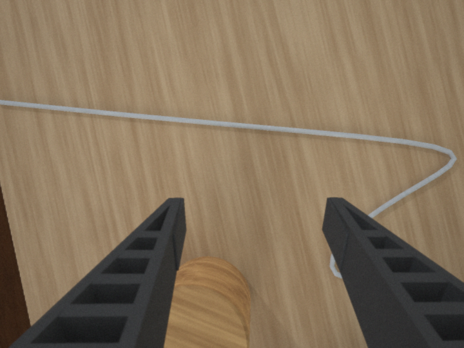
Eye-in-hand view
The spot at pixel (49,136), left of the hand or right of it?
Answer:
left
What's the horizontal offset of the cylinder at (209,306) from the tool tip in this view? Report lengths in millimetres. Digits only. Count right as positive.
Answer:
-20
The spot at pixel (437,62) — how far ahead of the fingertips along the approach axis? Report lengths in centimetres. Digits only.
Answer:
10.6
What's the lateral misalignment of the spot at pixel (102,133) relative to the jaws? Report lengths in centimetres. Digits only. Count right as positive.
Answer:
-9.6
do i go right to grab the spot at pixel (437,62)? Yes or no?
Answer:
yes
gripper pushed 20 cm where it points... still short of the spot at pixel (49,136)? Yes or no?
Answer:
no
